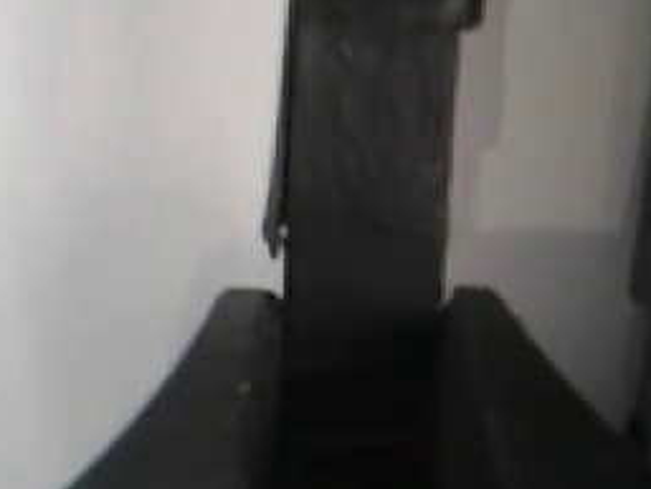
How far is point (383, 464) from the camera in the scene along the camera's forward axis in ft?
0.38

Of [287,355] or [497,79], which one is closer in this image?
[287,355]

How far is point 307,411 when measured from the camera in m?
0.11

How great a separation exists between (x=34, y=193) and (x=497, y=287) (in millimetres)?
65

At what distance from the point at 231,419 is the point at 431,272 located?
0.092 ft

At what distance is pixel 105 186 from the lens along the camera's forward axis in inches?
6.77

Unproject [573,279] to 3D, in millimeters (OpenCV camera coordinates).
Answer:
(34, 5, 173)

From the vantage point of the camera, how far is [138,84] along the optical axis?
0.541ft

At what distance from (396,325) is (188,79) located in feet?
0.21

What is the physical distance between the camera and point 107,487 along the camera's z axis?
0.08 meters

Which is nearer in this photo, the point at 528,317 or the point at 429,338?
the point at 429,338

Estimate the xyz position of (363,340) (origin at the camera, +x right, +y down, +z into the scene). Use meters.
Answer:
(0.003, 0.009, 0.113)

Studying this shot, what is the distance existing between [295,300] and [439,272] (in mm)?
13

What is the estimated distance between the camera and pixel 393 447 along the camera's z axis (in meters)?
0.12

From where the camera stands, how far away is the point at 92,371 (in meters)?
0.19

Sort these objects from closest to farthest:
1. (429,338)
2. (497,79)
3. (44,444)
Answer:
1. (429,338)
2. (497,79)
3. (44,444)

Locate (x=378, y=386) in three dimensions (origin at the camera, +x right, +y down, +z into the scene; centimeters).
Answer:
(0.5, 1.3, 11.5)

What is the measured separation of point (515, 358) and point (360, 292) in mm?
16

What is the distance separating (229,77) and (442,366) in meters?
0.07

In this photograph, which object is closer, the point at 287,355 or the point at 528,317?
the point at 287,355

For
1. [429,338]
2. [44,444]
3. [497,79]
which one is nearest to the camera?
[429,338]

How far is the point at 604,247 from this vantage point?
0.558ft

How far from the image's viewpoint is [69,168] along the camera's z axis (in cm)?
17.1
